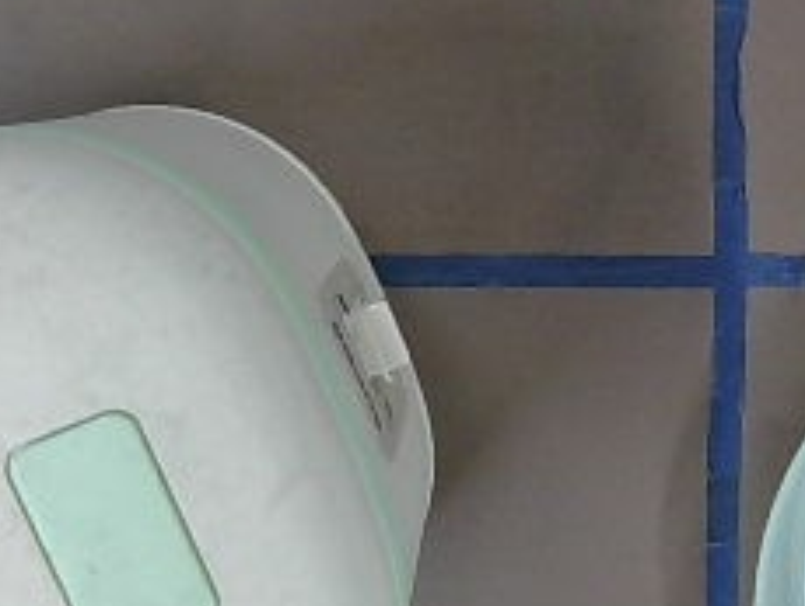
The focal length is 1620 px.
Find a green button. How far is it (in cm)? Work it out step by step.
Pixel: (103, 509)
Opposite edges: (49, 566), (175, 506)
Size in the image = √((175 − 49)² + (566 − 506)²) = 140 px
Actual size ≈ 2.6 cm
Distance from the camera = focal length × actual size ÷ size in the image = 1620 × 2.6 ÷ 140 = 30.1 cm
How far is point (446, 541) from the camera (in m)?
0.499
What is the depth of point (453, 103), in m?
0.480
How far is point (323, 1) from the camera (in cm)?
47.5
